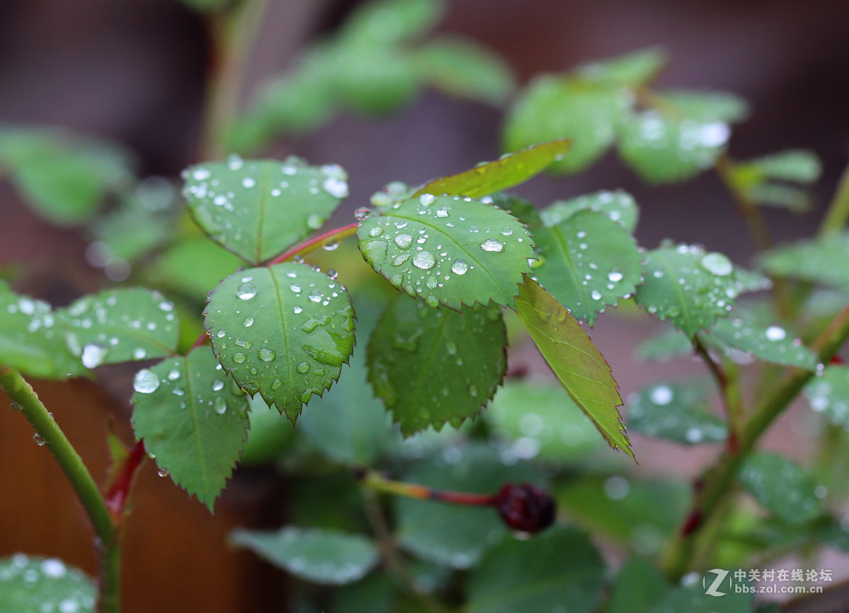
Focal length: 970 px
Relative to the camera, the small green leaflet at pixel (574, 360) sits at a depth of 13.5 cm.
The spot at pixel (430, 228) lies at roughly 13.7 cm from the camera.
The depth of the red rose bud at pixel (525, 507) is 17.6 cm.
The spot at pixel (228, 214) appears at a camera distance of 15.8 cm.
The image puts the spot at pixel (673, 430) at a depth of 18.7 cm.
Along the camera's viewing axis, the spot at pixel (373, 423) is 23.9 cm out.
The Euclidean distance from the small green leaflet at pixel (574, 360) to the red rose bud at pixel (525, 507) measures 5.1 cm.
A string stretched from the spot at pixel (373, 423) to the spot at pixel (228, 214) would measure 9.4 cm.
